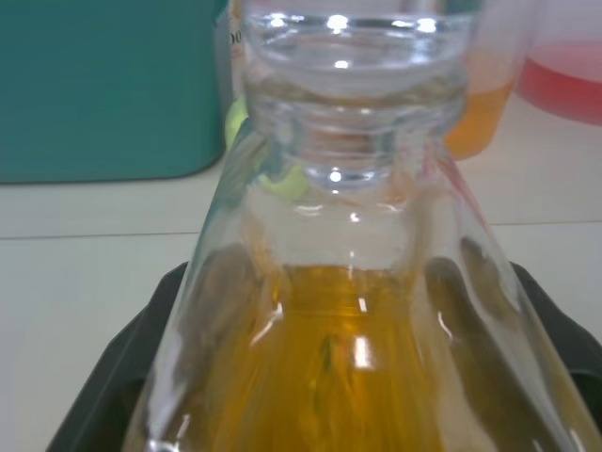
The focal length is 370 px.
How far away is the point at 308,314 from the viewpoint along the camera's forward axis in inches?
3.36

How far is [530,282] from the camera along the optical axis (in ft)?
0.232

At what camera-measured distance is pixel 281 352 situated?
7.3 centimetres

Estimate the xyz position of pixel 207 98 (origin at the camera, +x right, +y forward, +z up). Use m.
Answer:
(-0.060, 0.235, 0.083)

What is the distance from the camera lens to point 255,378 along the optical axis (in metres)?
0.065

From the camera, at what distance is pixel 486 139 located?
29.9 cm

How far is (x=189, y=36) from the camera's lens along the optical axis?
208 mm

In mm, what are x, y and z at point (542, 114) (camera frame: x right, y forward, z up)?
(239, 367, 116)

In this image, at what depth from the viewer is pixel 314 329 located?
7.9cm

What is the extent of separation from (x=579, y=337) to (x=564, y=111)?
0.374 meters

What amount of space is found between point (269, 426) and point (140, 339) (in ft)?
0.087

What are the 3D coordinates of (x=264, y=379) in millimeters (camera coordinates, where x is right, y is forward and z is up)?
(-7, 66, -27)

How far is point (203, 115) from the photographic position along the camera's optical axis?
239mm

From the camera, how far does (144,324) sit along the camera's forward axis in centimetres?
6.3
